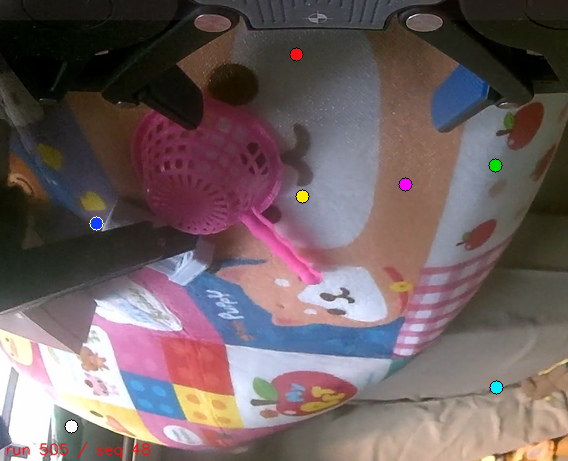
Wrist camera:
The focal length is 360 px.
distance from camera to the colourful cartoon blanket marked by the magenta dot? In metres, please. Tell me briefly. 0.176 m, roughly.
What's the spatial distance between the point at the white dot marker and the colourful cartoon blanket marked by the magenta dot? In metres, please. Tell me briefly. approx 1.710 m
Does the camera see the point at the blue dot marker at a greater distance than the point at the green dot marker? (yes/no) Yes.
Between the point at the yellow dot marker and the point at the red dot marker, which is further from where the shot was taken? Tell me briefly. The point at the yellow dot marker sits farther back.
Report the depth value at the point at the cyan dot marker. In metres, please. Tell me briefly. I'd say 1.066 m.
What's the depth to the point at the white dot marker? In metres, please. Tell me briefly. It's about 1.215 m away.
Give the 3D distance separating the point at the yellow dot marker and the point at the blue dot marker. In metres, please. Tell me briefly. They're about 0.159 m apart.
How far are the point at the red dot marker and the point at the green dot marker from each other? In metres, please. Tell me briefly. Somewhere around 0.115 m.
